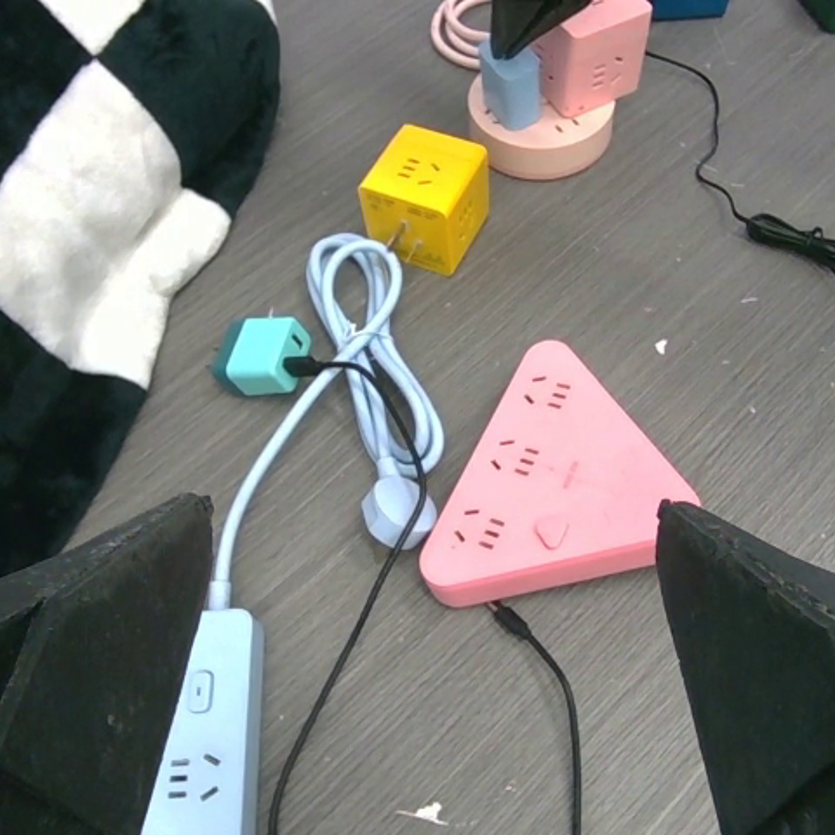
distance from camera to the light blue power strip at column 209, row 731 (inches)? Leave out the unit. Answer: 13.1
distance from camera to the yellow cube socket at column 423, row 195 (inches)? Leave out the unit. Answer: 17.0
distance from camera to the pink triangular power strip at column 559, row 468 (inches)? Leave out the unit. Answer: 14.6
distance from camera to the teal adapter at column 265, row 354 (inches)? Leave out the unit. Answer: 16.5
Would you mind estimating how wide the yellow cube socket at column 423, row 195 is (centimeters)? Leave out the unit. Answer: 7.7
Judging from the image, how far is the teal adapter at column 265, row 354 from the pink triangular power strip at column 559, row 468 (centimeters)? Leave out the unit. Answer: 17.5
